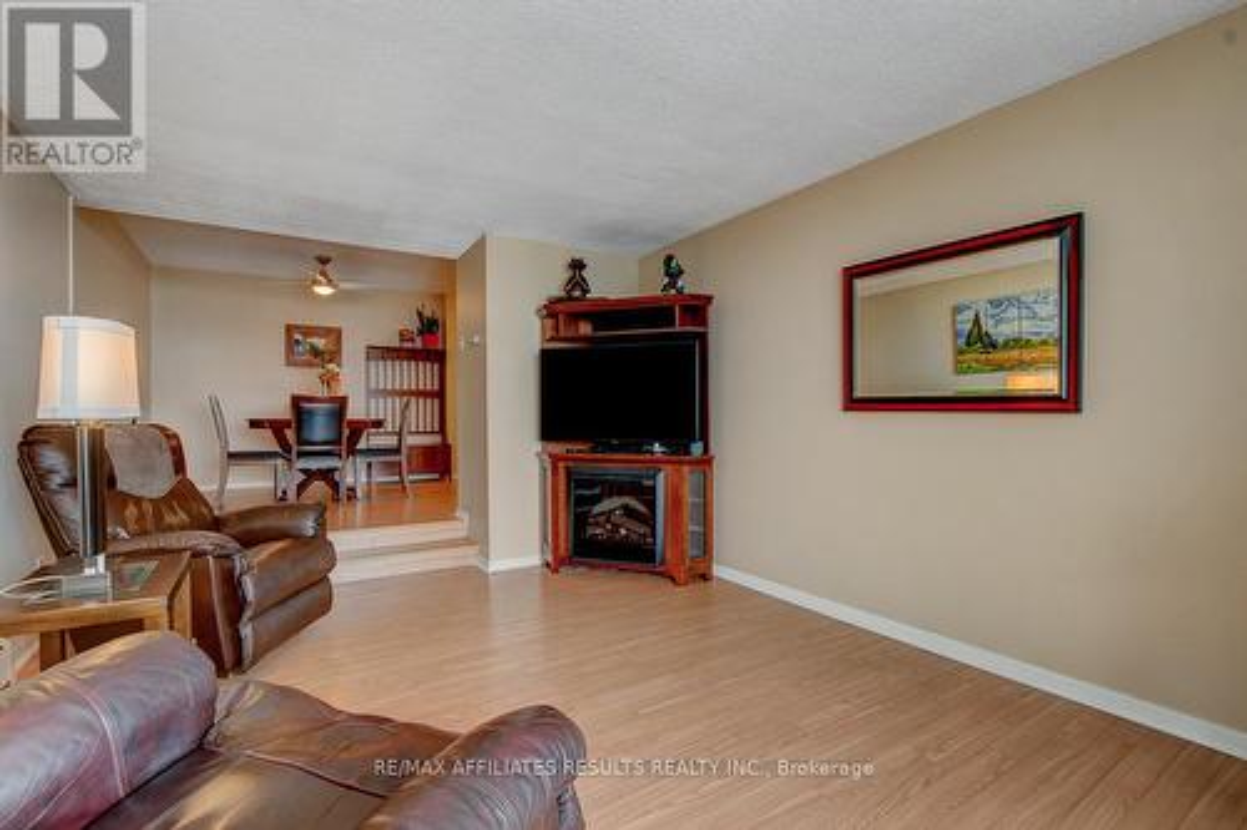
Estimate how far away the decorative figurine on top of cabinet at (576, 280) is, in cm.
421.5
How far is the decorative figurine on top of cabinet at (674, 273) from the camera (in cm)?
394.9
